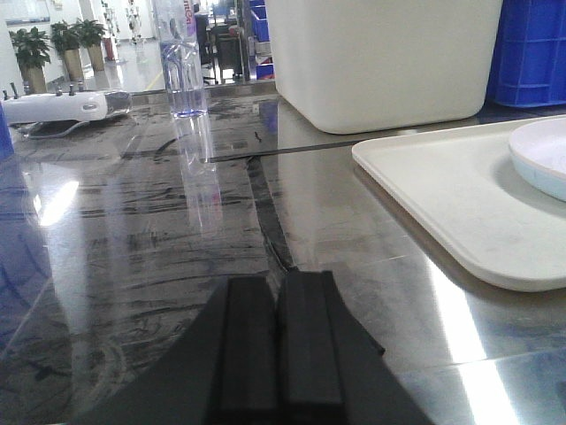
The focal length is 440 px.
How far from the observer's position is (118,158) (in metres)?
0.514

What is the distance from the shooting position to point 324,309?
93 millimetres

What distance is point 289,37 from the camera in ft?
1.934

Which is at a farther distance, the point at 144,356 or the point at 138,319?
the point at 138,319

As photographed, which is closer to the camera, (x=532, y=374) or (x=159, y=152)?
(x=532, y=374)

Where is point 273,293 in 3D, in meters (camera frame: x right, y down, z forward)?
(0.000, 0.058, 0.254)

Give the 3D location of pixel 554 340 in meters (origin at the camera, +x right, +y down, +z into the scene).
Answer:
(0.134, 0.070, 0.208)

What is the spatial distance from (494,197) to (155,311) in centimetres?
26.4

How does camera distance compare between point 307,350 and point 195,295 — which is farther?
point 195,295

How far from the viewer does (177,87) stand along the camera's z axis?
669 mm

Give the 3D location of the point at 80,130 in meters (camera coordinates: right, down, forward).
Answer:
(-0.283, -0.093, 0.644)

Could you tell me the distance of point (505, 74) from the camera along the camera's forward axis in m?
0.561

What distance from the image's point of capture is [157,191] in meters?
0.414

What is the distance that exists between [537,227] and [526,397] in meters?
0.151

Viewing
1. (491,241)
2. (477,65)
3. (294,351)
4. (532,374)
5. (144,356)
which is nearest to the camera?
(294,351)

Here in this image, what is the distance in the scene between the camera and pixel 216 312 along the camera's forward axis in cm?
9.4

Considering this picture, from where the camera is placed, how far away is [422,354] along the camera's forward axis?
0.205m

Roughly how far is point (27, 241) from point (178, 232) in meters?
0.117

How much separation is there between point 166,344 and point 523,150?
33.5 centimetres

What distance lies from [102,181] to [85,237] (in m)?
0.127

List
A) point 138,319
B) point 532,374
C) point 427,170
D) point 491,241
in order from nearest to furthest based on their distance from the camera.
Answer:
point 532,374 < point 138,319 < point 491,241 < point 427,170

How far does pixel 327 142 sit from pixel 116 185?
24.1 centimetres

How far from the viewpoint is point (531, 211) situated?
12.45 inches
